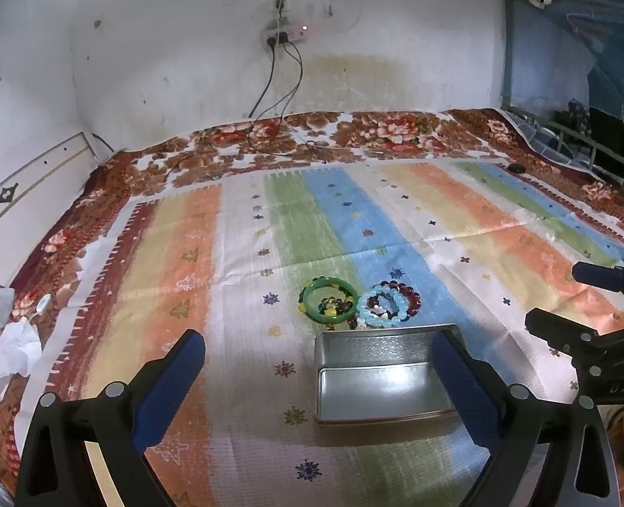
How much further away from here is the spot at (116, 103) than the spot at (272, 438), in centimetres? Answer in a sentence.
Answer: The extra depth of the spot at (116, 103) over the spot at (272, 438) is 66.6 centimetres.
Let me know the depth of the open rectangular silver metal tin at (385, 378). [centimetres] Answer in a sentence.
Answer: Seen from the camera, the open rectangular silver metal tin at (385, 378) lies at a depth of 27.2 centimetres.
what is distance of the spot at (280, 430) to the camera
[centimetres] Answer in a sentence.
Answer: Seen from the camera, the spot at (280, 430) lies at a depth of 23.2 centimetres.
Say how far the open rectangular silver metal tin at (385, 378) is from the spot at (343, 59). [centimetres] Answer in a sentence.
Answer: Measured point to point, the open rectangular silver metal tin at (385, 378) and the spot at (343, 59) are 119.6 centimetres apart.
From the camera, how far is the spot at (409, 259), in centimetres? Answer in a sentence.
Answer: The camera sees the spot at (409, 259) at a depth of 44.0 centimetres.
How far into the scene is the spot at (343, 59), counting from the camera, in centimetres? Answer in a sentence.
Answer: The spot at (343, 59) is at a depth of 98.1 centimetres.
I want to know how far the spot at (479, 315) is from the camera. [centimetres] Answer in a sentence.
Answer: The distance between the lens and the spot at (479, 315) is 32.6 centimetres.
